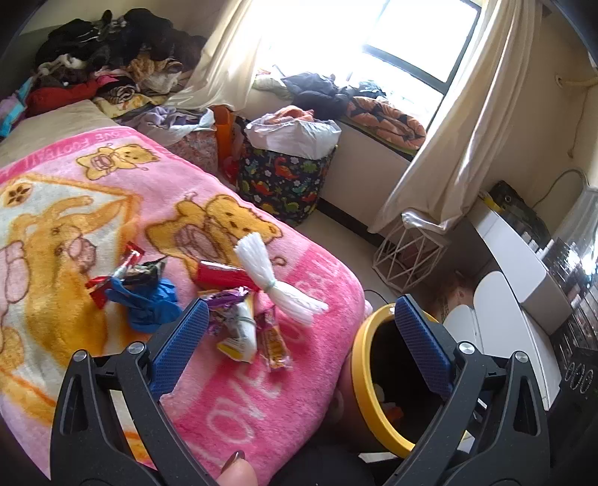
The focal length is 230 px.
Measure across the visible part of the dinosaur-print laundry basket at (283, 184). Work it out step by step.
True size ≈ 51.8 cm
Edge pixels: (237, 180), (322, 186)
Size in pixels = √((322 − 237)² + (186 − 180)²) = 85 px
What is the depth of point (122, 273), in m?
0.202
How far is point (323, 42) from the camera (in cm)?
165.4
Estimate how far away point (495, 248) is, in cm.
70.5
